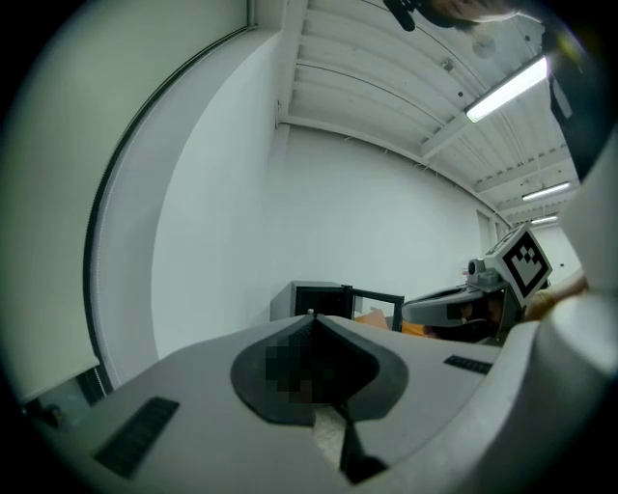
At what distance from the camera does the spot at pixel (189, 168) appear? I'd say 23.8 centimetres.
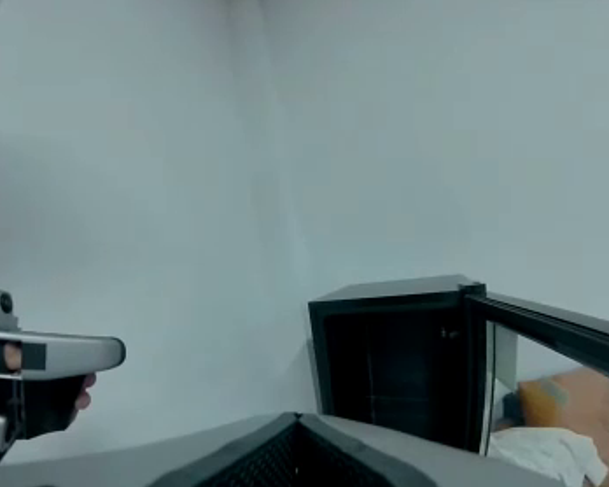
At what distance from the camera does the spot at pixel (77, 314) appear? I'd say 42.7 centimetres.
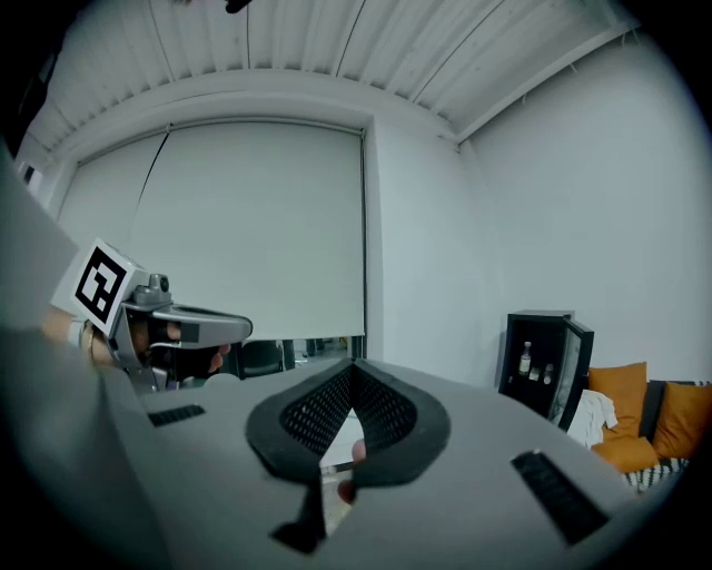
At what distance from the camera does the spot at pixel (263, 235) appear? I'd say 90.4 centimetres.
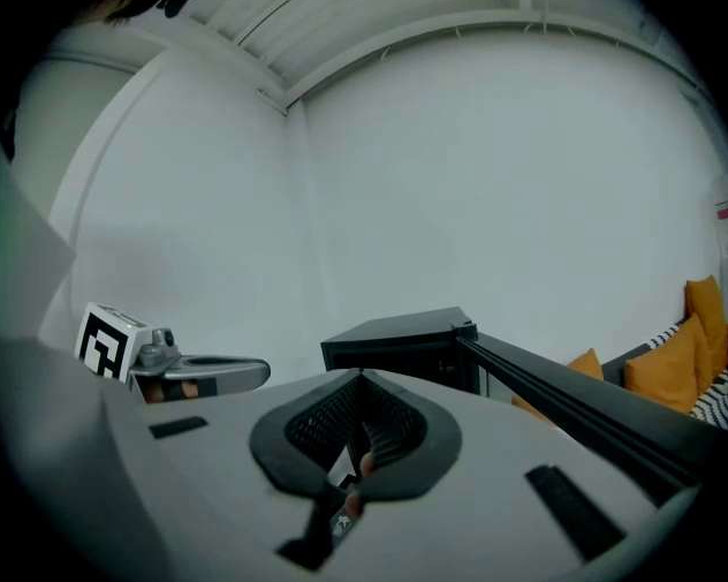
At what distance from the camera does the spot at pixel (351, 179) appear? I'd say 77.2 centimetres.
